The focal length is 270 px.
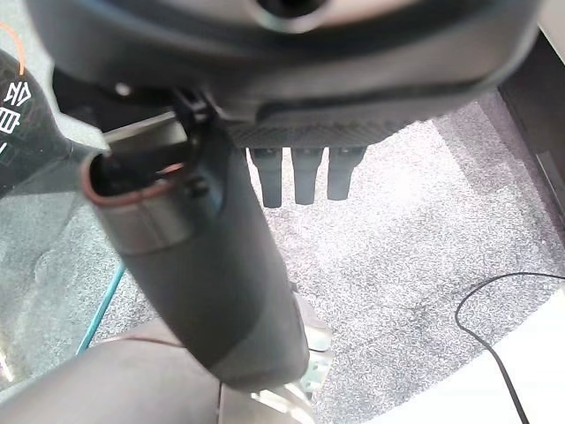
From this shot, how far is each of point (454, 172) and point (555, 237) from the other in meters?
0.275

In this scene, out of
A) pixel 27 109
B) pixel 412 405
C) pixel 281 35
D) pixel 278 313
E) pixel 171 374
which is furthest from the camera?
pixel 412 405

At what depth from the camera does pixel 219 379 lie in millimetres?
85

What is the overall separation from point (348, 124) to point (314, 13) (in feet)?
0.082

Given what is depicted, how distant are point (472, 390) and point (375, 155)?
546 millimetres

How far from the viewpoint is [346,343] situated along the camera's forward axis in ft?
1.870

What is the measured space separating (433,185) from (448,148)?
99mm

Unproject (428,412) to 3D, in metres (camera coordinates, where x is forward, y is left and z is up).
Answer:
(0.558, -0.309, -0.400)

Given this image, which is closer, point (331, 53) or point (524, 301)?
point (331, 53)

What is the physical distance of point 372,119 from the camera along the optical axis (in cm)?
6.0

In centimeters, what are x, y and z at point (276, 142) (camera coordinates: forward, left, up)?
(7.2, 0.1, 2.1)

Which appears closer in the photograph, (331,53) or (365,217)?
(331,53)

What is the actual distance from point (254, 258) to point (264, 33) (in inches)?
1.91

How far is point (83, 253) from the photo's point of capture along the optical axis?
58.0cm

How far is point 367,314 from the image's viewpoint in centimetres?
57.5

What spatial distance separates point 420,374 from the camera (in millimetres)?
566

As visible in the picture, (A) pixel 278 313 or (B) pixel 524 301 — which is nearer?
(A) pixel 278 313

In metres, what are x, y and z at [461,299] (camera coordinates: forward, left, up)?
(0.583, -0.393, -0.172)

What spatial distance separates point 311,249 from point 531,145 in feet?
1.934

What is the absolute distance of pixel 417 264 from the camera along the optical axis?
0.587 meters

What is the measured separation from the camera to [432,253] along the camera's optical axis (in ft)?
1.937

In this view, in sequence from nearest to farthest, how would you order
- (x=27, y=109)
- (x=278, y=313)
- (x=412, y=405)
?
(x=278, y=313), (x=27, y=109), (x=412, y=405)

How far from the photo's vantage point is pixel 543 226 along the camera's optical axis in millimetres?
608
